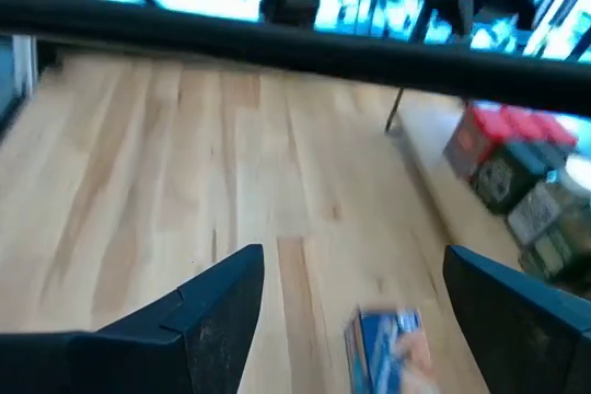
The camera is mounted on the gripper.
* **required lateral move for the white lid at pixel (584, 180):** right
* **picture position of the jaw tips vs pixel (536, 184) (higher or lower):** lower
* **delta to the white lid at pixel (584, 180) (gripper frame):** right: 9.8 inches; down: 1.9 inches; forward: 9.4 inches
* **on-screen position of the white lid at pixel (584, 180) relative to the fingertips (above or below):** above
